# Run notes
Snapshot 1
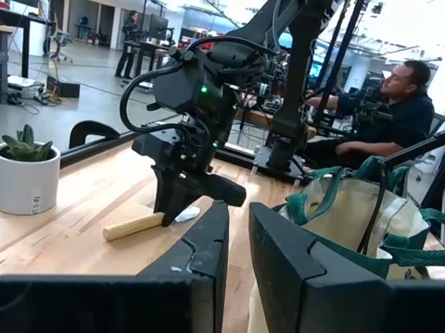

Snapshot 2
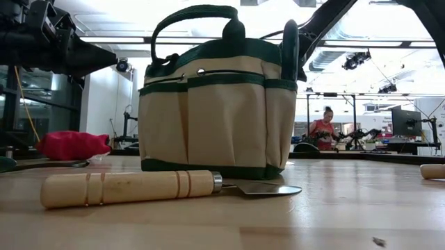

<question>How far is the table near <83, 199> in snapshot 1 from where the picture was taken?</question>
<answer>Approx. 44.8 cm.</answer>
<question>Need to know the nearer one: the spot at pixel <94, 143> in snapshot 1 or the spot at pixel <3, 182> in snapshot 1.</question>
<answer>The spot at pixel <3, 182> in snapshot 1.</answer>
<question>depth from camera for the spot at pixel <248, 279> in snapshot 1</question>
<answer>Approx. 36.9 cm.</answer>
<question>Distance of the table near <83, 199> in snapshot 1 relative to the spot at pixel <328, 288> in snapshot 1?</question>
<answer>Approx. 45.8 cm.</answer>
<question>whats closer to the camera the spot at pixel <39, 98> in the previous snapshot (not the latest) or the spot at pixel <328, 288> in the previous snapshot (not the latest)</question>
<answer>The spot at pixel <328, 288> in the previous snapshot (not the latest).</answer>
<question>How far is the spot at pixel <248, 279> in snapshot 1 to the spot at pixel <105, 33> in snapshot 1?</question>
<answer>Approx. 577.3 cm.</answer>
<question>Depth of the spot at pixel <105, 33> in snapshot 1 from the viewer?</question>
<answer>Approx. 517.1 cm.</answer>
